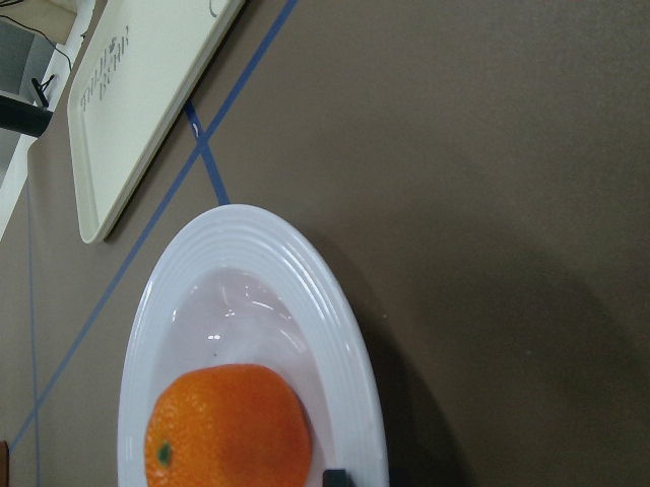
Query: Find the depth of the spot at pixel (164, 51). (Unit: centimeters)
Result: Looks like 41.9 cm.
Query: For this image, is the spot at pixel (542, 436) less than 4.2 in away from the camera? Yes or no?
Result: No
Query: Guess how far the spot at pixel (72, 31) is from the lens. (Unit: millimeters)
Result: Somewhere near 1174 mm.
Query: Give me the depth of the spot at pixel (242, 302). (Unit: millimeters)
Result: It's about 233 mm away.
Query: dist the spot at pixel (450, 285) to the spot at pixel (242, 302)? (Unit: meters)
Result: Looks like 0.104 m.
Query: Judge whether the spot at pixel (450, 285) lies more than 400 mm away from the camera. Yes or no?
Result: No
